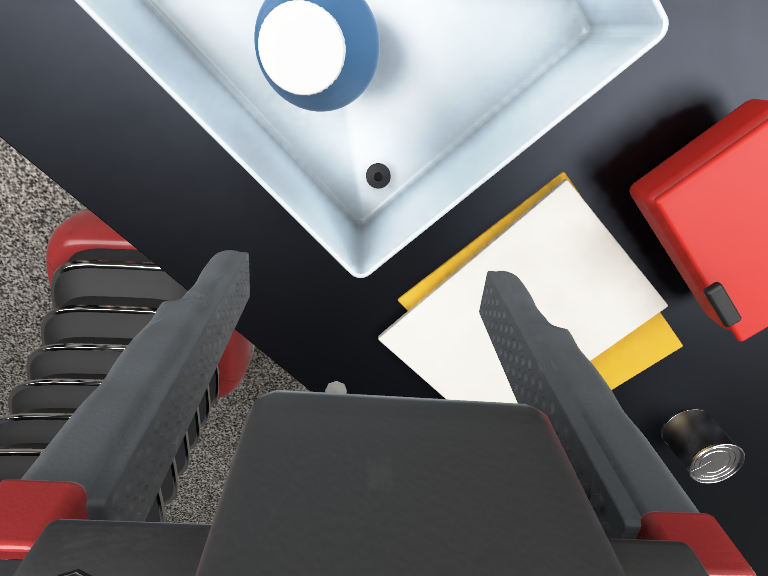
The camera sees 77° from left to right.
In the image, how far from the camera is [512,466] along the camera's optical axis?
0.043 metres

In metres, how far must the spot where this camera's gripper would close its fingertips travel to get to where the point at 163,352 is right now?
0.078

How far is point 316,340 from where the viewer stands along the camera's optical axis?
519 millimetres

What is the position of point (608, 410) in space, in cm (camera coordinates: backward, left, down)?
(-10.3, -4.8, 2.6)

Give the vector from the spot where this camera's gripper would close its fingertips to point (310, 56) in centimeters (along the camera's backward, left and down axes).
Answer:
(-2.4, 2.4, -9.0)

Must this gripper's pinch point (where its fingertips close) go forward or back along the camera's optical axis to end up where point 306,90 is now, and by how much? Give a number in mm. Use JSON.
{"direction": "forward", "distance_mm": 30}

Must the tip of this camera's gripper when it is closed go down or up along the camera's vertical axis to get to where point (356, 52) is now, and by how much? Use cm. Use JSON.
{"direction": "up", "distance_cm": 11.6}

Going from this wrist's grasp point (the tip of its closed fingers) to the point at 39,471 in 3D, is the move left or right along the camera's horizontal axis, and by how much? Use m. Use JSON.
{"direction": "left", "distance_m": 0.048}

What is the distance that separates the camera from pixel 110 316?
1048mm

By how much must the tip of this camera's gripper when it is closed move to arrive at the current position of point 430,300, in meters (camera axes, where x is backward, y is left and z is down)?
(-0.321, -0.052, 0.014)

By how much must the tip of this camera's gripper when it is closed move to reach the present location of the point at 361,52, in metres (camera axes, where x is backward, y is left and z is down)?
(-0.080, 0.006, -0.118)

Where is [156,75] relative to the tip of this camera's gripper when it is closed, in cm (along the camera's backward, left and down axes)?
(-12.7, 13.3, -12.8)

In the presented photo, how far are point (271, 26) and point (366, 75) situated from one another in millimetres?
87

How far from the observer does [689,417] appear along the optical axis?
0.578 metres

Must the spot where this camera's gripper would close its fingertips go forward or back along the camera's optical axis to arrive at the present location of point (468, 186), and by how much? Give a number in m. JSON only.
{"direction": "forward", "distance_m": 0.173}

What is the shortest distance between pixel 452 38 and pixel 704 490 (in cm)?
66.5

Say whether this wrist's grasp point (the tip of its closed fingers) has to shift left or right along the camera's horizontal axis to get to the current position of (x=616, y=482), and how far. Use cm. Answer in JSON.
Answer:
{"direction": "right", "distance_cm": 4.7}

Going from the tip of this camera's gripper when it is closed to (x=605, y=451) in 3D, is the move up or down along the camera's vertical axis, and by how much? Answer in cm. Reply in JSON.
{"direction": "down", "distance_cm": 3.3}

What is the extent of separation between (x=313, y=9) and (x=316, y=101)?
7.8cm

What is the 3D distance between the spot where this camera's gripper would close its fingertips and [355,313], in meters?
0.339
